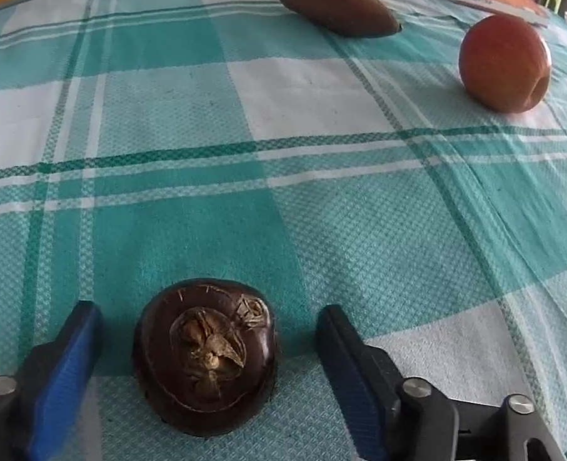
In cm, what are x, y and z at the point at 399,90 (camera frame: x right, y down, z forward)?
(7.4, -8.4, 22.0)

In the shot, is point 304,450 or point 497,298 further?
point 497,298

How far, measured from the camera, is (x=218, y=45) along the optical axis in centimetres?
22.5

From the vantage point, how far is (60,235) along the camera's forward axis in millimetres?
130

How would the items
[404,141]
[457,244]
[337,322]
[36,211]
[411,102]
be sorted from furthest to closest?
[411,102] → [404,141] → [457,244] → [36,211] → [337,322]

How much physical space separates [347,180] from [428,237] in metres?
0.043

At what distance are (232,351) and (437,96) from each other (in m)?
0.206

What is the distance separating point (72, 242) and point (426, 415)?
0.129m

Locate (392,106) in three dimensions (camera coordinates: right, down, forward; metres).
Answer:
(0.065, -0.069, 0.208)

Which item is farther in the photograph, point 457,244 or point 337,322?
point 457,244

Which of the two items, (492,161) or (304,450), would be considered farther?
(492,161)

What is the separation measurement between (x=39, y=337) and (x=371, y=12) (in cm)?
27.3

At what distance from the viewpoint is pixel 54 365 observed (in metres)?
0.075

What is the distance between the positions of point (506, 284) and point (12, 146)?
238 mm

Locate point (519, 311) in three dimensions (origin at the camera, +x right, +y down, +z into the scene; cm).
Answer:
(10.2, 3.5, 13.9)

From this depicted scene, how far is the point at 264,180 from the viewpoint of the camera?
16.0 centimetres

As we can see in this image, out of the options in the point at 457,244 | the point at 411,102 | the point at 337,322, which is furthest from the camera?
the point at 411,102

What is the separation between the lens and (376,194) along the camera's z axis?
16.4cm

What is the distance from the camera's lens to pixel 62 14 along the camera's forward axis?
0.244 meters

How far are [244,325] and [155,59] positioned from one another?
0.595 ft

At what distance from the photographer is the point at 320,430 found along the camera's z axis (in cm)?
10.6

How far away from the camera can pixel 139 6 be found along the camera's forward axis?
0.845 ft

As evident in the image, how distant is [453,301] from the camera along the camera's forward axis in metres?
0.139
